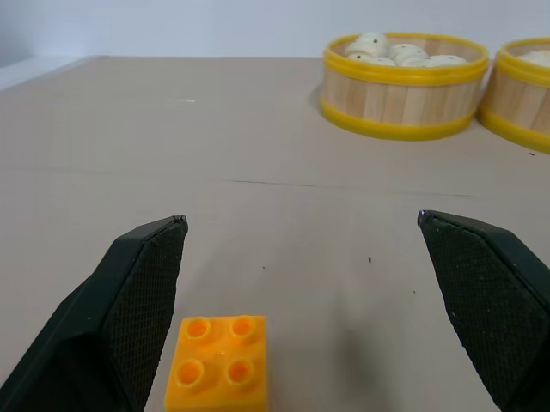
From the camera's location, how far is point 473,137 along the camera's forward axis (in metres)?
0.329

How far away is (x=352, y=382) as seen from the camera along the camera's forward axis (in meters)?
0.144

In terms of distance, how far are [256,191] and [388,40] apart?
24.8 centimetres

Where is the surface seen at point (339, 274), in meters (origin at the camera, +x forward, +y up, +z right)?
(0.193, -0.038, 0.037)

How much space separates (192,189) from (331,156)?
12.5cm

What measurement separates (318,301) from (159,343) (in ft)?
0.378

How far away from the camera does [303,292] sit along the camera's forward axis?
18.4cm

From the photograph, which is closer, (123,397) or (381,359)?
(123,397)

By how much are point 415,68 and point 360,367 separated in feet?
0.819

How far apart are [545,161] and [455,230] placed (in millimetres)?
283

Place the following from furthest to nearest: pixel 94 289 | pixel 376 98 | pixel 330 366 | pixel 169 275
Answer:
pixel 376 98, pixel 330 366, pixel 169 275, pixel 94 289

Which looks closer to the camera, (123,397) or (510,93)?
(123,397)

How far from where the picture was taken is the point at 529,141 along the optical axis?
30.4cm

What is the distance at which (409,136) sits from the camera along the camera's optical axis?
320 mm

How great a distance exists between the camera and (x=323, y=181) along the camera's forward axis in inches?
10.68

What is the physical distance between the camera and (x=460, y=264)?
8.1cm

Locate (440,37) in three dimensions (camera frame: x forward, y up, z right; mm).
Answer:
(380, 194, 187)

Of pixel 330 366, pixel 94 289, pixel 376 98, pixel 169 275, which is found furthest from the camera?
pixel 376 98

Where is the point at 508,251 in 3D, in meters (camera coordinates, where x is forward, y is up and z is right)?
(0.068, -0.009, 0.047)

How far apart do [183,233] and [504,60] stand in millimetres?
348

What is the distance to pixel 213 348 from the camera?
0.409 feet

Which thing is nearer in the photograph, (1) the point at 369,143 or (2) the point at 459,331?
(2) the point at 459,331

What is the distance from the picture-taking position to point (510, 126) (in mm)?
315
